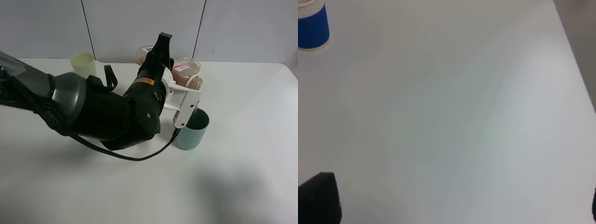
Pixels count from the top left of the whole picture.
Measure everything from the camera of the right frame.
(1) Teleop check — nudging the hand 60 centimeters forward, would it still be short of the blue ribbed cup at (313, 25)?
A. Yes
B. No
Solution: B
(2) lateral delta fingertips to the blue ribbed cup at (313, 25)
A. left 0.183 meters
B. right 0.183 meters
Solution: A
